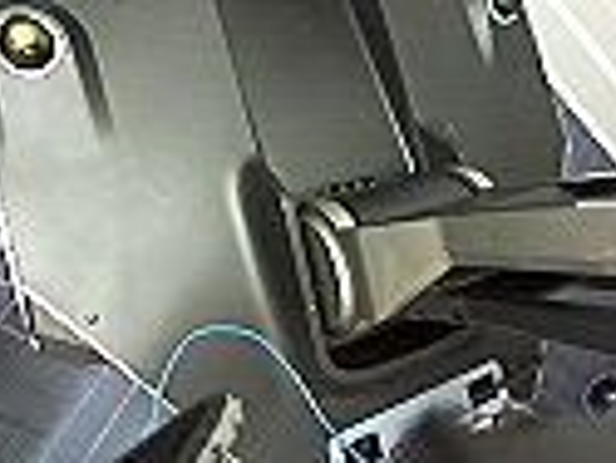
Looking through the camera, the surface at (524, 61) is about 58.0 centimetres away.
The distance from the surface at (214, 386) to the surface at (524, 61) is 53.9 centimetres.
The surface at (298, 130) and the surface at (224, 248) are 16.0 centimetres apart.
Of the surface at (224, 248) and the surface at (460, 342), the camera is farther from the surface at (460, 342).
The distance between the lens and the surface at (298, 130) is 47.6 centimetres.
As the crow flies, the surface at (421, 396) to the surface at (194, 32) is 42.7 centimetres.
